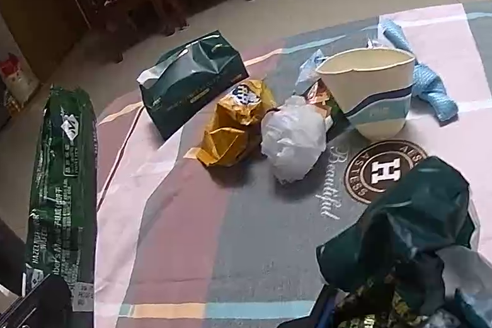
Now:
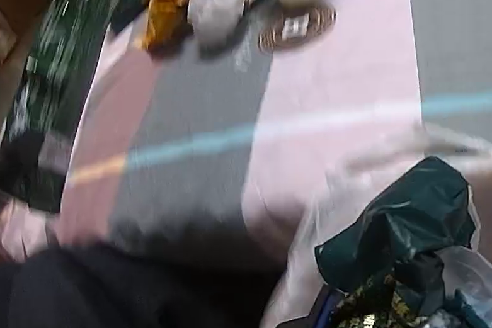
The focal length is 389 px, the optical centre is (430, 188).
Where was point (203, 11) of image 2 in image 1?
[283, 147]
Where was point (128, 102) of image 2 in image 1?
[192, 230]
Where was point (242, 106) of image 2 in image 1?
hidden
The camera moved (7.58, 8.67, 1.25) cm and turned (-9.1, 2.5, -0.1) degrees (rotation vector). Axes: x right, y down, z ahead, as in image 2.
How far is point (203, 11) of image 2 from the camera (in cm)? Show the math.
Same point in image 1: (283, 147)
Lens distortion: too large to triangulate
Estimated depth ≈ 30.9 cm
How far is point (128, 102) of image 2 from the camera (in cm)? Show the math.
Same point in image 1: (192, 230)
Lens distortion: too large to triangulate
Estimated depth ≈ 33.3 cm
